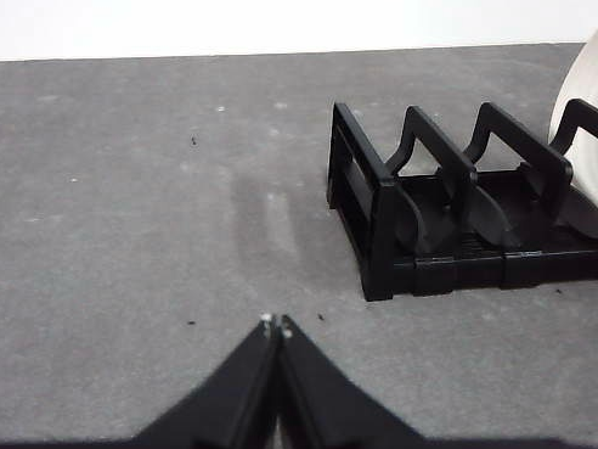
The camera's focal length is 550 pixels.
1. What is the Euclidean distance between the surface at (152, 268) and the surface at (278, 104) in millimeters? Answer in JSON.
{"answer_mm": 298}
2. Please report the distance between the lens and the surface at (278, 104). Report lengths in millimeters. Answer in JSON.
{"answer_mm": 585}
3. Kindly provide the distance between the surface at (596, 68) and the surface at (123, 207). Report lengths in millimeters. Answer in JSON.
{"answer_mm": 366}
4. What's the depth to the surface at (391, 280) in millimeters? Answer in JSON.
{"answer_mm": 316}
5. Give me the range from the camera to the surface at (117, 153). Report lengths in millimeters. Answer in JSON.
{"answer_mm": 475}
